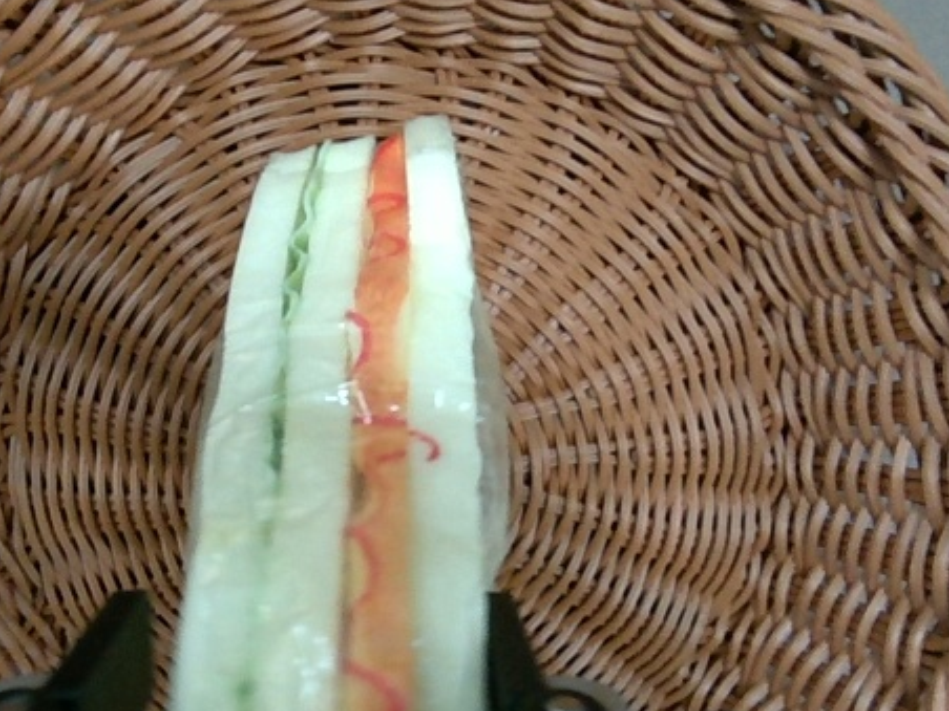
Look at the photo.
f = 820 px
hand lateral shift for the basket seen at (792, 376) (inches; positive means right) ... 4.8
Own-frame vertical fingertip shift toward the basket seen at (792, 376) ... up
